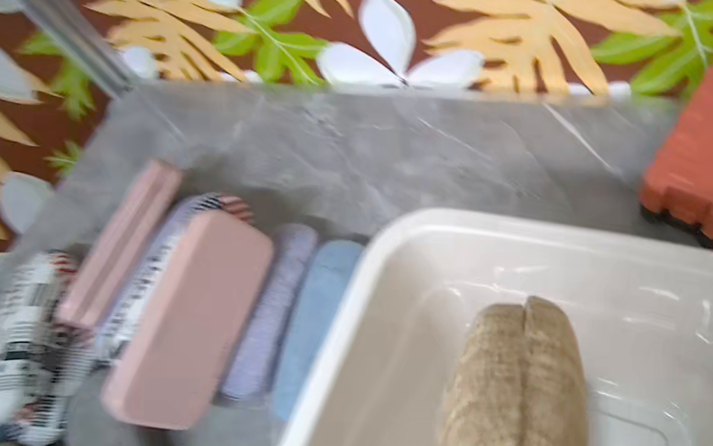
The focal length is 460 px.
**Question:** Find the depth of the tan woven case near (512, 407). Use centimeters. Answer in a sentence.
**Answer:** The depth of the tan woven case near (512, 407) is 7 centimeters.

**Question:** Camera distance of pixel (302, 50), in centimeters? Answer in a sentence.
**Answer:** The distance between the lens and pixel (302, 50) is 65 centimeters.

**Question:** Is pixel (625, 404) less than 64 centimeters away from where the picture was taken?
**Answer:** Yes.

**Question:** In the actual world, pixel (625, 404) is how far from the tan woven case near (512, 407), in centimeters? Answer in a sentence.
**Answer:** From pixel (625, 404) to the tan woven case near (512, 407) it is 31 centimeters.

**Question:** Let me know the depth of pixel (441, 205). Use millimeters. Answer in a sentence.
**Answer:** Pixel (441, 205) has a depth from the camera of 477 millimeters.

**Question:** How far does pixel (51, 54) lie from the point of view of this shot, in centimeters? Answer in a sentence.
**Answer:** The z-distance from the camera to pixel (51, 54) is 79 centimeters.

